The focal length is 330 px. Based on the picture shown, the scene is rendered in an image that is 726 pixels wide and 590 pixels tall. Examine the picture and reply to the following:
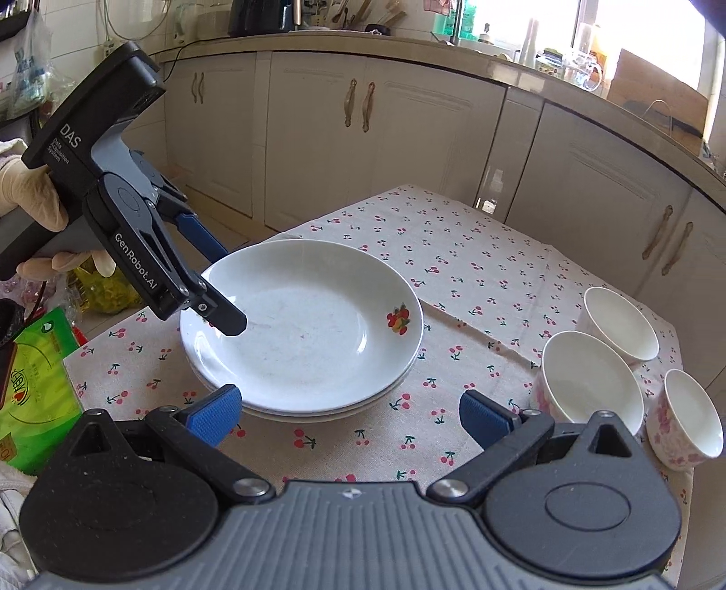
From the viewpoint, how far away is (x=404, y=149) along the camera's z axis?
793 millimetres

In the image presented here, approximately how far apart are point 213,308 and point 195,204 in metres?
1.610

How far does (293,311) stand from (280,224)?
1.027 m

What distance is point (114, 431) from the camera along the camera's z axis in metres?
0.066

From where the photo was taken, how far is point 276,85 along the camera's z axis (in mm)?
901

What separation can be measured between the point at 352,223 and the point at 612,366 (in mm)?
355

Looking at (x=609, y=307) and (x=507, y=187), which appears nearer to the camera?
(x=609, y=307)

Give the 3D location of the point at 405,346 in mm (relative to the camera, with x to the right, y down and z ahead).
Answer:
(38, 24, 236)

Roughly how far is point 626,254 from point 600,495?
0.788 m

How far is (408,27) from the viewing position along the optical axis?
956 mm

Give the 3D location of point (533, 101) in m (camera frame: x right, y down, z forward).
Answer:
(0.385, -0.446, 0.538)

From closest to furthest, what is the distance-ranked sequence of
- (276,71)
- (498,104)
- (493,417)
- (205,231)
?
(493,417) < (205,231) < (498,104) < (276,71)

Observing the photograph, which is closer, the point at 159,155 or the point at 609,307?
the point at 609,307

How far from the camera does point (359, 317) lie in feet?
0.950

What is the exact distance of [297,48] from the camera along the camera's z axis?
0.750 m

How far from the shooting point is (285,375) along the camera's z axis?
0.235 meters

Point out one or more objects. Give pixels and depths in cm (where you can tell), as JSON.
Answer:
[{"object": "stone countertop", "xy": [409, 46], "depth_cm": 58.5}, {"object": "green packet", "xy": [36, 386]}]

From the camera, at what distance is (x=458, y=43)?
83.6 cm
